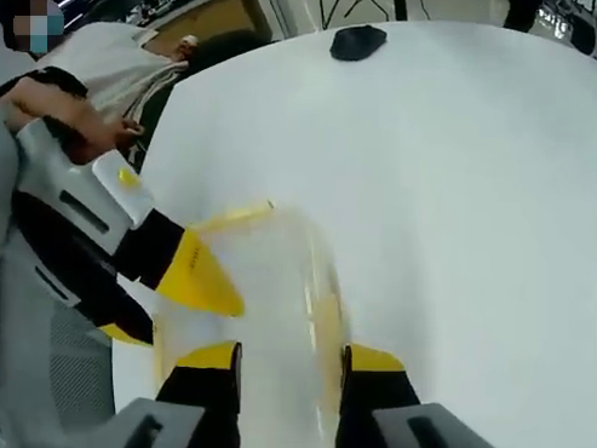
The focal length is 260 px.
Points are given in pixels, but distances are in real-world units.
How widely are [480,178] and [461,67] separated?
19.5cm

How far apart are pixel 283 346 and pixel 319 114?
24.3cm

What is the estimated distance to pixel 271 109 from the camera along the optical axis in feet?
0.982

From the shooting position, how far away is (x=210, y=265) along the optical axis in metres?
0.103

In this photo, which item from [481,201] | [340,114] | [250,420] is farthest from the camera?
[340,114]

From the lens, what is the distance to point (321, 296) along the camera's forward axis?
0.646 ft

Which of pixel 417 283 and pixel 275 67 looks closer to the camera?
pixel 417 283

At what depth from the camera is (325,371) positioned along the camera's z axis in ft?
0.565

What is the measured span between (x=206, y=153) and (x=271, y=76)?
155mm

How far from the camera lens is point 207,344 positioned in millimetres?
203

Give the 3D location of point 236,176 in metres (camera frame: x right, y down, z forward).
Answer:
(-0.067, -0.052, 0.269)

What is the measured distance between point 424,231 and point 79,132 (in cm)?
23.2

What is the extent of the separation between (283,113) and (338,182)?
0.124 metres

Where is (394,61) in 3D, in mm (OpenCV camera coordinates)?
(137, -226, 286)

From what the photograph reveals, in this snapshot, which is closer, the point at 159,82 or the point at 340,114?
the point at 340,114

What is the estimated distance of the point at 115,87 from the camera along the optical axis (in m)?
0.559

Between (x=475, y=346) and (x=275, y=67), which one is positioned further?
(x=275, y=67)

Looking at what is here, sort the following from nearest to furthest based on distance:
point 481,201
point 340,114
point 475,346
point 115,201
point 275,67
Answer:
point 115,201 < point 475,346 < point 481,201 < point 340,114 < point 275,67

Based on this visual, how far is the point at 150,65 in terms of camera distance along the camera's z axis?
595 millimetres

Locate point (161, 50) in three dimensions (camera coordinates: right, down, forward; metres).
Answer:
(-0.480, -0.624, 0.657)

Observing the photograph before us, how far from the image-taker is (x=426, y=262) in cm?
18.4

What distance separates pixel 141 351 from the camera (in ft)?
0.708

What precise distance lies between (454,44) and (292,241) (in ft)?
1.328
